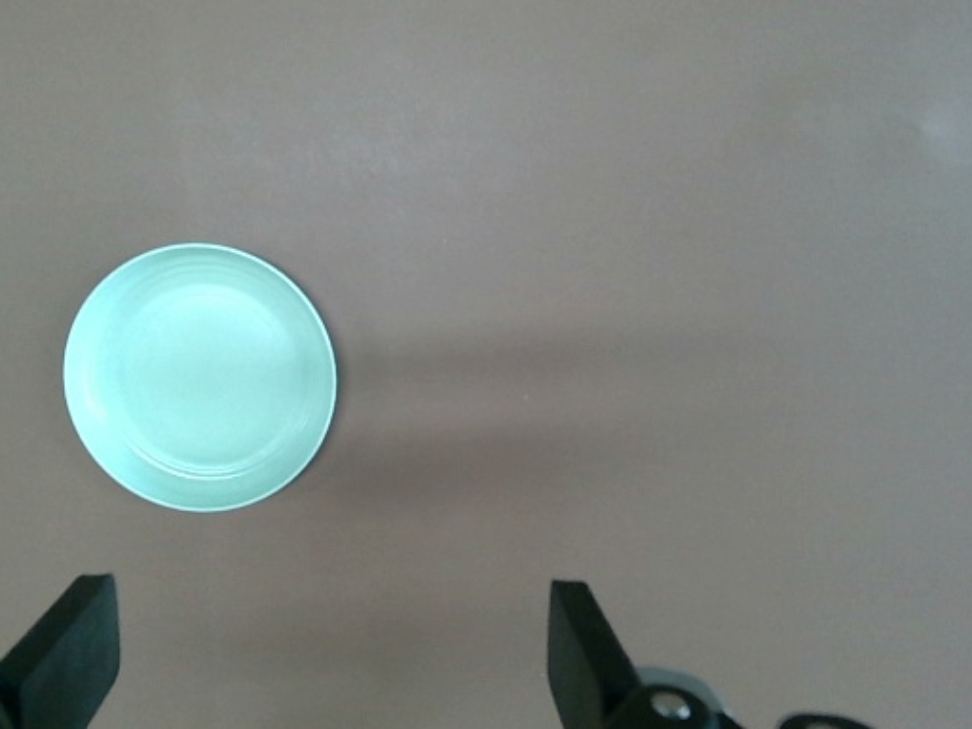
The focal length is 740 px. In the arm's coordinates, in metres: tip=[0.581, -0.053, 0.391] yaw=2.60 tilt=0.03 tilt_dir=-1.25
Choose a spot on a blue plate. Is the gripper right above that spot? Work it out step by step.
Blue plate: pixel (200, 367)
Where the gripper would land: (380, 356)
Offset right in the picture ≈ -0.135 m
Offset up in the picture ≈ -0.007 m
Picture right, in the arm's axes = (cos(yaw), sin(yaw)) = (cos(2.60), sin(2.60)) = (-0.857, 0.516)
Picture up, in the arm's axes = (-sin(yaw), cos(yaw)) = (-0.516, -0.857)
Move = offset right × picture right + offset up × picture up = -0.135 × (-0.857, 0.516) + (-0.007) × (-0.516, -0.857) = (0.119, -0.064) m
New position = tip + move = (0.581, -0.053) + (0.119, -0.064) = (0.700, -0.117) m
Distance to move = √(0.119² + (-0.064)²) = 0.135 m
Lined up (within 0.02 m)? 0.135 ≥ 0.02, so no
